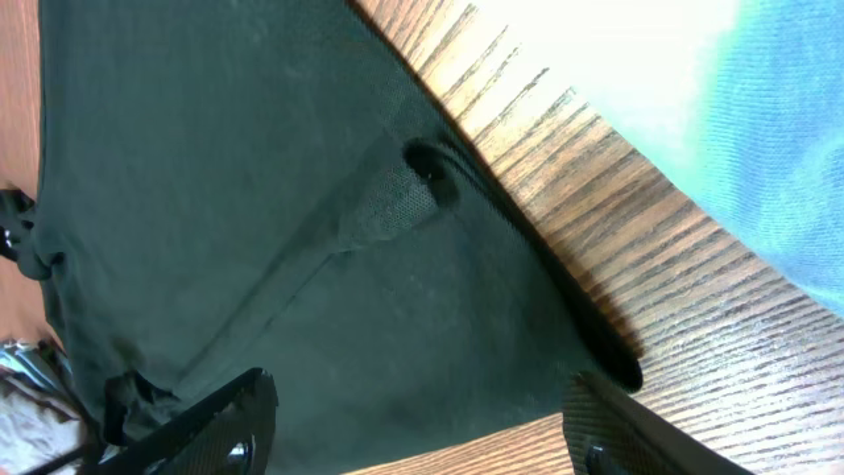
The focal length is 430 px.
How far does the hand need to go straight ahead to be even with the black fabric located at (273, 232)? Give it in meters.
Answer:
0.122 meters
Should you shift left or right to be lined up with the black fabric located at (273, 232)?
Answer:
Left
